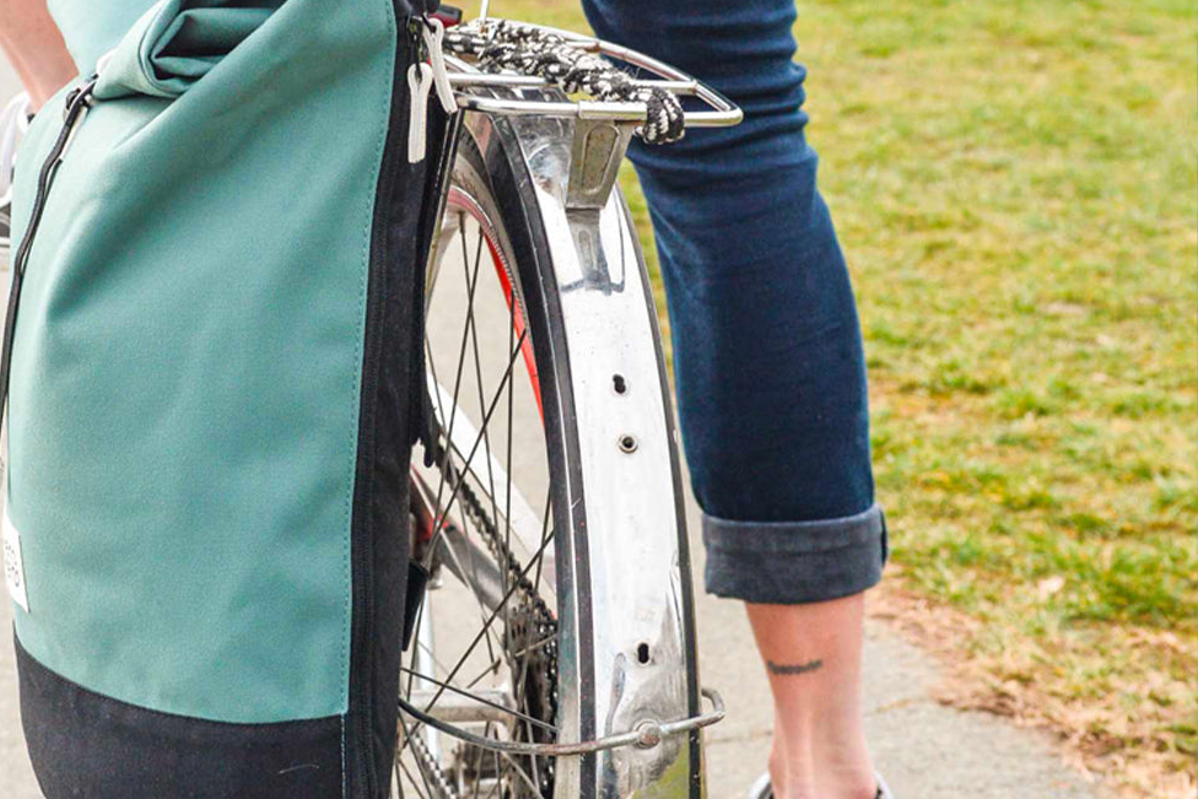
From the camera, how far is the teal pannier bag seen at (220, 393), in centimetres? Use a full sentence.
The range from the camera to the teal pannier bag seen at (220, 393) is 133.3cm.
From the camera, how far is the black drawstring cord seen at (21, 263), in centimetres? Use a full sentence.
The range from the camera to the black drawstring cord seen at (21, 263) is 145.1cm.
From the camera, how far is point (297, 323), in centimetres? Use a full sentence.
The range from the camera to point (297, 323) is 133.9cm.
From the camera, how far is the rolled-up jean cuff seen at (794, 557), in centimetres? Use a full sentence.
The range from the camera to the rolled-up jean cuff seen at (794, 557) is 173.0cm.
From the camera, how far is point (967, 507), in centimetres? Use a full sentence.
The range from the camera to point (967, 507) is 253.1cm.
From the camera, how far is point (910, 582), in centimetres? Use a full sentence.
The range from the camera to point (910, 582) is 238.3cm.
